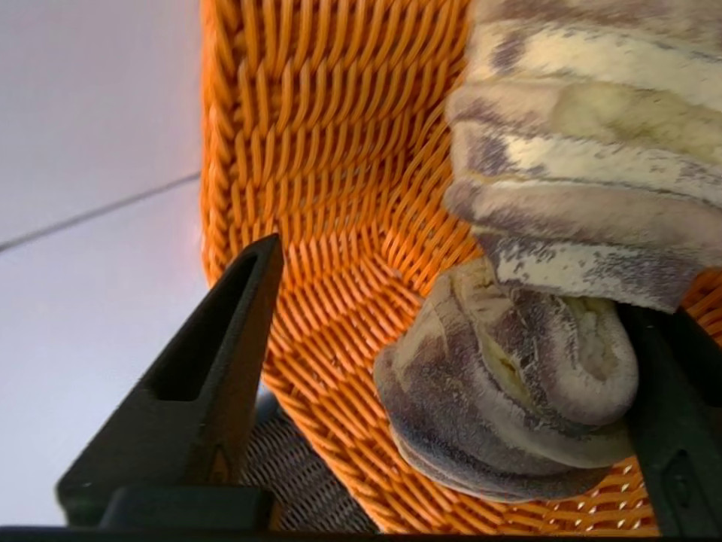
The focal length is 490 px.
- Which is further off, pixel x=198, y=245 or pixel x=309, y=457? Format: JSON
- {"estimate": "pixel x=309, y=457"}
- camera to pixel x=365, y=419 distance pls
Use metres. Format: JSON
- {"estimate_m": 0.226}
- Compute the depth of pixel x=173, y=141 in camera coordinates. Use metres. Format: JSON
- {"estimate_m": 0.172}
